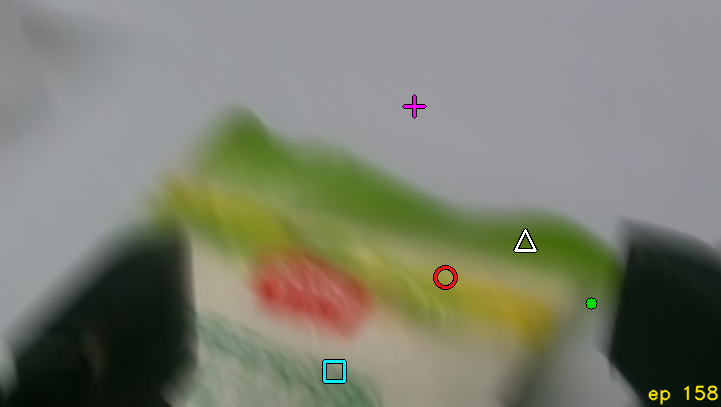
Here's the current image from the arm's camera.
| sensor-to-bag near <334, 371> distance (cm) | 16.6 |
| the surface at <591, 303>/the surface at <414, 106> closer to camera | surface at <591, 303> |
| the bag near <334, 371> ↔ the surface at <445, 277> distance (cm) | 4.5 |
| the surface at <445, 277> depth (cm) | 18.7 |
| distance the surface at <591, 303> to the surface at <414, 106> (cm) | 11.8 |
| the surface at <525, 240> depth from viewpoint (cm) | 20.7 |
